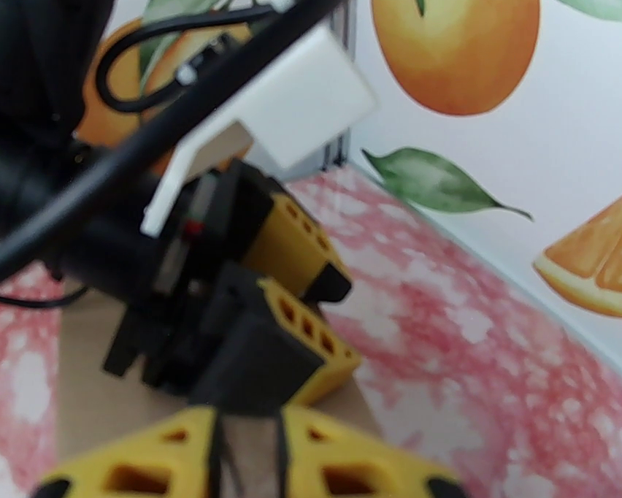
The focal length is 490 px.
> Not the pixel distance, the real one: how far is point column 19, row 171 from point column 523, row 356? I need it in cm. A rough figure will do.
44 cm.
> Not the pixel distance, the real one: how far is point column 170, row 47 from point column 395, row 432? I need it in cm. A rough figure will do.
51 cm.
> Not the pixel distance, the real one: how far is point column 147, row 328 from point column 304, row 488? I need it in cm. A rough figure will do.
11 cm.
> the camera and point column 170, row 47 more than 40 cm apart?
Yep.
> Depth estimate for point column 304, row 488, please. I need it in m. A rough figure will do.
0.07 m.
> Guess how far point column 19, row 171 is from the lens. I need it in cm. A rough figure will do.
16 cm.
